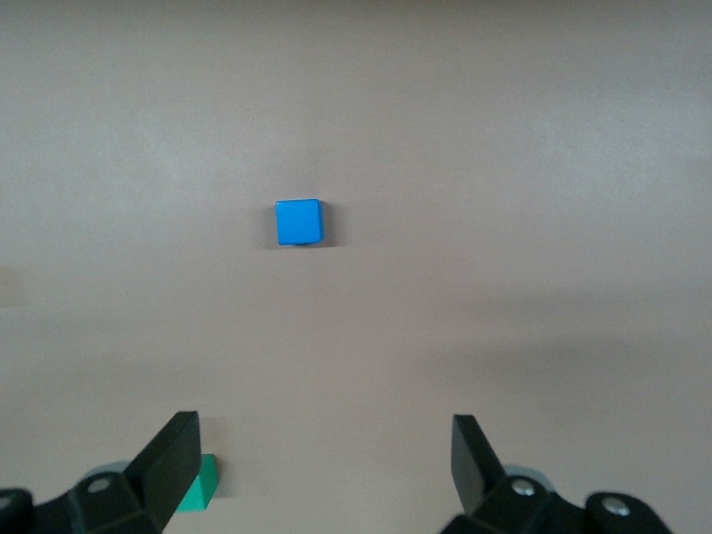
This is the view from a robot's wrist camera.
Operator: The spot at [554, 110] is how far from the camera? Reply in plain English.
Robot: The depth of the spot at [554, 110] is 20.2in.
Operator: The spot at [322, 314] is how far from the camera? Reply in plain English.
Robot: The depth of the spot at [322, 314] is 21.7in.
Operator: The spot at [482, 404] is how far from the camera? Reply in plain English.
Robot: The depth of the spot at [482, 404] is 22.3in.
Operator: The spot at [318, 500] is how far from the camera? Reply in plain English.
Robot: The depth of the spot at [318, 500] is 23.1in.
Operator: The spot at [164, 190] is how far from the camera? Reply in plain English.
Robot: The depth of the spot at [164, 190] is 20.9in.
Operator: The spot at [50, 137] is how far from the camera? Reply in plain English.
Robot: The depth of the spot at [50, 137] is 20.6in.
